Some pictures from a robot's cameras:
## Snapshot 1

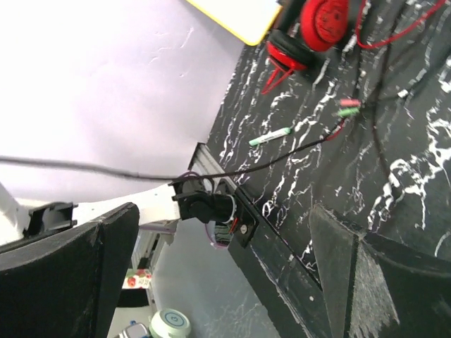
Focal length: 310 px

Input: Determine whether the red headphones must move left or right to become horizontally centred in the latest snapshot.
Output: left
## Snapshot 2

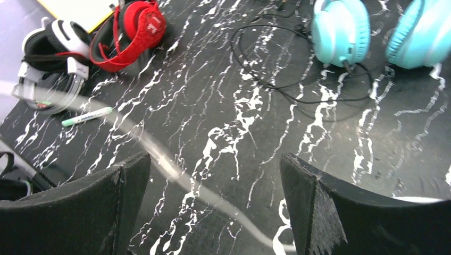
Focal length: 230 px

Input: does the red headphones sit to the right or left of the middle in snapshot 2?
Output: left
